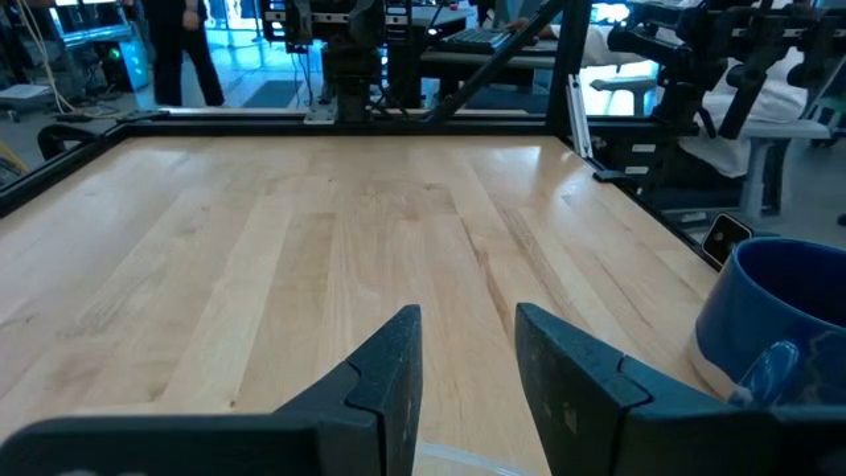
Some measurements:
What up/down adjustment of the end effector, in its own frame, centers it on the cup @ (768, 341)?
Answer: down: 7.8 cm
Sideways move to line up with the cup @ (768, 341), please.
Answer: right: 18.2 cm
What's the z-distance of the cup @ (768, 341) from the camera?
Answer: approximately 23.8 cm
